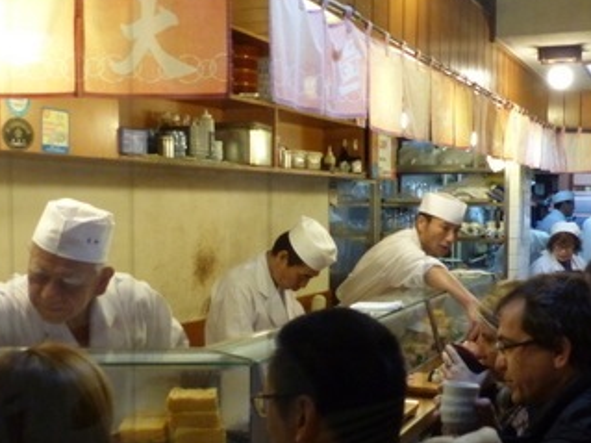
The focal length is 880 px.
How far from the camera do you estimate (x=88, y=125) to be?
3263 mm

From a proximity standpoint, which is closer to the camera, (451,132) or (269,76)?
(269,76)

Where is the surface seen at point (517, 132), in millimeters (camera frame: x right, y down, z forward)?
(1670, -665, 6647)

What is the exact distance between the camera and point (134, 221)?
144 inches

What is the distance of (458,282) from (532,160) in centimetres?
358

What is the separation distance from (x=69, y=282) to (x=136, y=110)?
1304 mm

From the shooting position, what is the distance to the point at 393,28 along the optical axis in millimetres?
4252

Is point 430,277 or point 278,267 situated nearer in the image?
point 278,267

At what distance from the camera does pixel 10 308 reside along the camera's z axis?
2.38 m

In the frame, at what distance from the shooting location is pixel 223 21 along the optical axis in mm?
2335

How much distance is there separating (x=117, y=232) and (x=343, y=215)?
1.50 metres

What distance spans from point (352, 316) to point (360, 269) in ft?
8.59

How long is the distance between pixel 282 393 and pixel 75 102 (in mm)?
2225

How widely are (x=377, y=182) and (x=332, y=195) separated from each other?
41 centimetres

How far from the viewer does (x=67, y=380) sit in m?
1.17

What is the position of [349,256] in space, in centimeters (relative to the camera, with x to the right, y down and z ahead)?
(24, 16, 393)

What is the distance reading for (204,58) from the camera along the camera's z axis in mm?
2331

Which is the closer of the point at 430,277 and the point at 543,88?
the point at 430,277

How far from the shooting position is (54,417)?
116 centimetres

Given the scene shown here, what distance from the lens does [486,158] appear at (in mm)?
6001

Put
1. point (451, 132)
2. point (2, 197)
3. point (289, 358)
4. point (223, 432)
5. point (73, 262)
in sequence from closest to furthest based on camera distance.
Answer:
point (289, 358), point (223, 432), point (73, 262), point (2, 197), point (451, 132)

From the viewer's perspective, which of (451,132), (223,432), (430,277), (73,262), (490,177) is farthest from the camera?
(490,177)

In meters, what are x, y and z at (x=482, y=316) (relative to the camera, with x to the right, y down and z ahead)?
(0.65, 0.33, 3.02)
